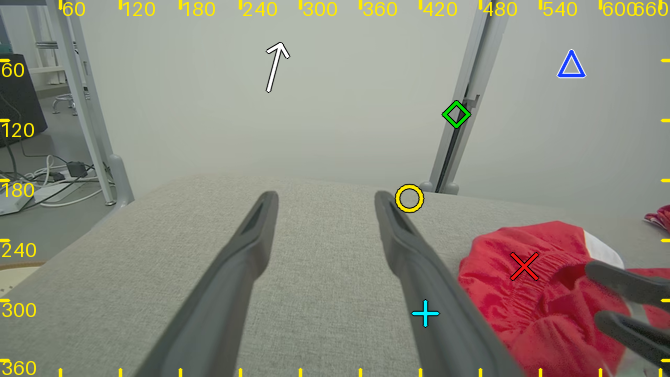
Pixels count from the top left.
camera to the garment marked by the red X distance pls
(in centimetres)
about 23.2 centimetres
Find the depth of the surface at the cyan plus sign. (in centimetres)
about 6.3 centimetres
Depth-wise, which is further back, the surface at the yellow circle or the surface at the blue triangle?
the surface at the blue triangle
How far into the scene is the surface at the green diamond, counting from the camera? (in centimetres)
about 71.1 centimetres
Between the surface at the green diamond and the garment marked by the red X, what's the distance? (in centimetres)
about 59.1 centimetres
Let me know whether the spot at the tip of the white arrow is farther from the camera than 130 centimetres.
nope
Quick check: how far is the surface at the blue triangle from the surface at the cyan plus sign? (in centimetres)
about 89.0 centimetres
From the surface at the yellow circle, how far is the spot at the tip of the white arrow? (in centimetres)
about 53.8 centimetres
